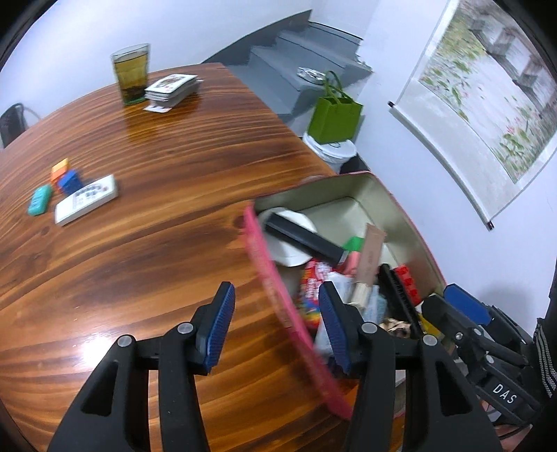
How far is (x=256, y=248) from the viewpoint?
0.606 feet

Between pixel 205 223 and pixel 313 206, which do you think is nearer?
pixel 205 223

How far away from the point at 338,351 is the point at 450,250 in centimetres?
110.3

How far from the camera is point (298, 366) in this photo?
17.4cm

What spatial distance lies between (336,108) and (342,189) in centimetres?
88.5

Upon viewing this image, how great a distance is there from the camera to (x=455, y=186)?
69.8 cm

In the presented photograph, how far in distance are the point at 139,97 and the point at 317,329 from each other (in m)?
0.531

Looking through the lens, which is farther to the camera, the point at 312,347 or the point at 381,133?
the point at 381,133

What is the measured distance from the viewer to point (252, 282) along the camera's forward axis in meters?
0.208

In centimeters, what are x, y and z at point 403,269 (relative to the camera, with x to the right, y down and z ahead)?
(15.7, 4.5, 22.3)

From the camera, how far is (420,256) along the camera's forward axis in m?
0.216

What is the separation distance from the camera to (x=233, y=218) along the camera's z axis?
24.1 cm

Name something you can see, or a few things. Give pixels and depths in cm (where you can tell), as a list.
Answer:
- teal case (39,200)
- pink-rimmed metal box (387,196): 23.8 cm
- wooden table (156,243): 20.6 cm
- white remote (87,200)

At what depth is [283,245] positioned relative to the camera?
0.209m

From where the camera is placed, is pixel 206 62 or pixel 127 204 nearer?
pixel 127 204

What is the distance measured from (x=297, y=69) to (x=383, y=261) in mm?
1373

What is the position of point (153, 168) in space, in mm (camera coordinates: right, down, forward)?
(-169, -89, 254)

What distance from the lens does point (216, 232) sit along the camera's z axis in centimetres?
22.8
